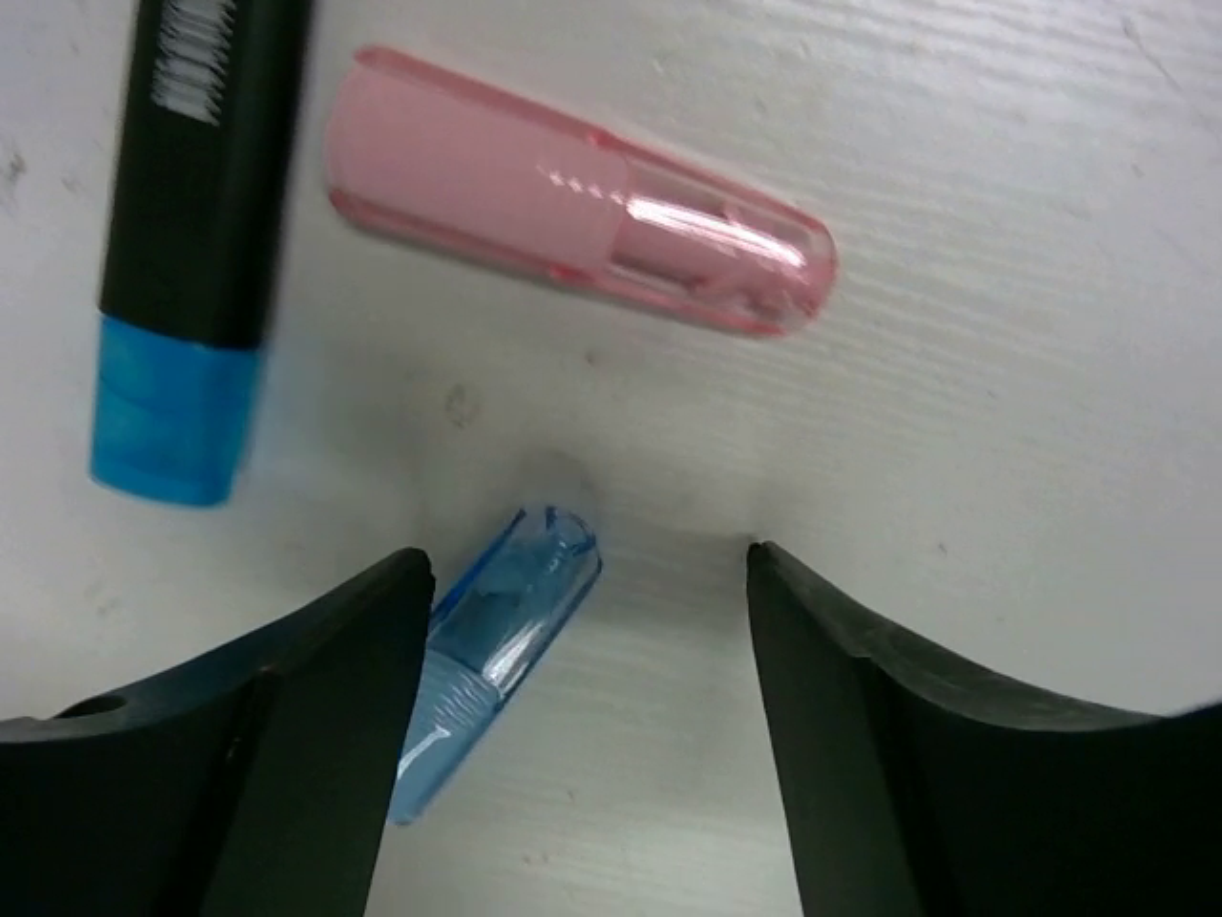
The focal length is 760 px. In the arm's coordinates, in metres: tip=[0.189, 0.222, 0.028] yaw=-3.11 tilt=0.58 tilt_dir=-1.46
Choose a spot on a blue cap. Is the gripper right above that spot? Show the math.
Blue cap: pixel (495, 650)
Spot straight below the gripper: (589, 555)
Error right in the picture ≈ -0.019 m
Error up in the picture ≈ -0.016 m
Picture right, in the arm's axes = (cos(yaw), sin(yaw)) = (cos(-3.11), sin(-3.11)) = (-1.000, -0.032)
Picture up, in the arm's axes = (-sin(yaw), cos(yaw)) = (0.032, -1.000)
Move = error right × picture right + error up × picture up = -0.019 × (-1.000, -0.032) + (-0.016) × (0.032, -1.000) = (0.018, 0.017) m
Target = tip + move = (0.189, 0.222) + (0.018, 0.017) = (0.207, 0.239) m
Distance to move = √(0.018² + 0.017²) = 0.025 m
Lined up (within 0.02 m)? 0.025 ≥ 0.02, so no
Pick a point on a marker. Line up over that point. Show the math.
Marker: pixel (189, 230)
Spot straight below the gripper: (589, 555)
Error right in the picture ≈ -0.063 m
Error up in the picture ≈ 0.063 m
Picture right, in the arm's axes = (cos(yaw), sin(yaw)) = (cos(-3.11), sin(-3.11)) = (-1.000, -0.032)
Picture up, in the arm's axes = (-sin(yaw), cos(yaw)) = (0.032, -1.000)
Move = error right × picture right + error up × picture up = -0.063 × (-1.000, -0.032) + 0.063 × (0.032, -1.000) = (0.065, -0.061) m
Target = tip + move = (0.189, 0.222) + (0.065, -0.061) = (0.254, 0.161) m
Distance to move = √(0.065² + (-0.061)²) = 0.089 m
Already lined up (within 0.02 m)? 0.089 ≥ 0.02, so no
